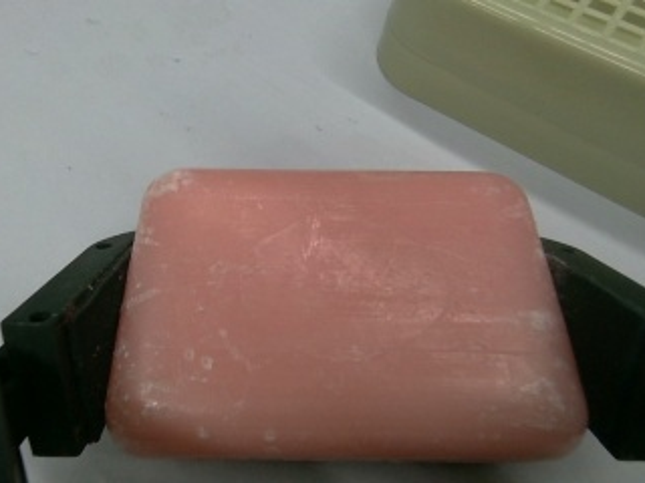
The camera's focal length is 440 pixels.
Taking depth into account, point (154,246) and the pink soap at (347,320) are 0.036 m apart.
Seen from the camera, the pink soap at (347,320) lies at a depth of 0.070 m.
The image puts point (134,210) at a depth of 0.113 m.
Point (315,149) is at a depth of 0.125 m.
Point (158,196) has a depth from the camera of 0.080 m.
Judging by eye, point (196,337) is 0.068 m from the camera.
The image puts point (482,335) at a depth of 0.071 m.
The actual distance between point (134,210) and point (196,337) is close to 0.060 m.
